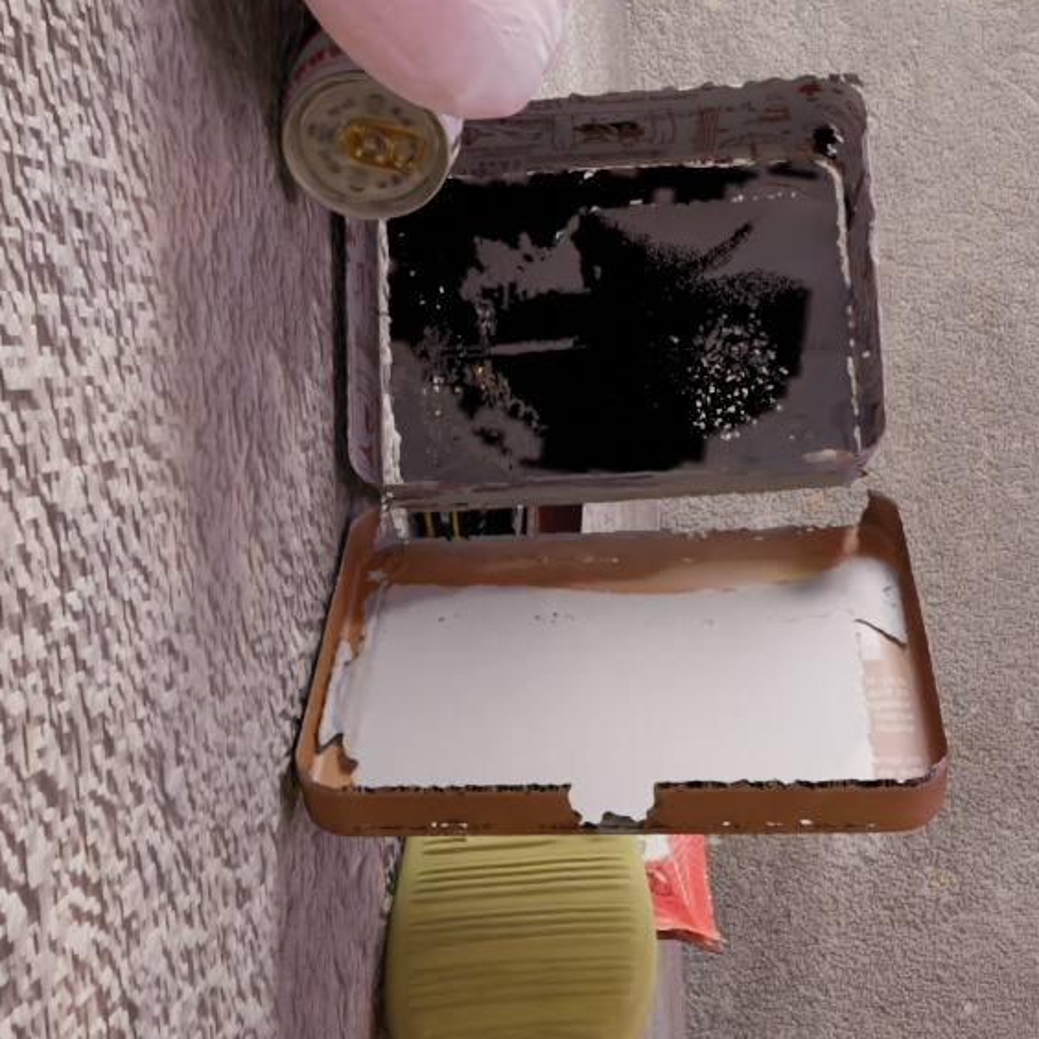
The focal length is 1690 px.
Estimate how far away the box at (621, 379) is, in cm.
54.1
